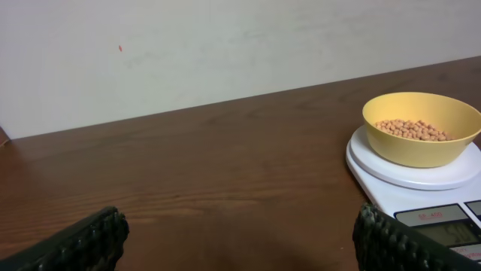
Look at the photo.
Q1. What's the horizontal offset of the bowl located at x=421, y=129 from the tool tip in this view?
A1. right: 23.8 centimeters

Q2. Is the separation between the scale located at x=409, y=177 and the tool tip below 41 centimeters? True or false?
A2. true

Q3. What's the distance to the bowl located at x=421, y=129 from the camera position?
A3. roughly 32.1 centimeters

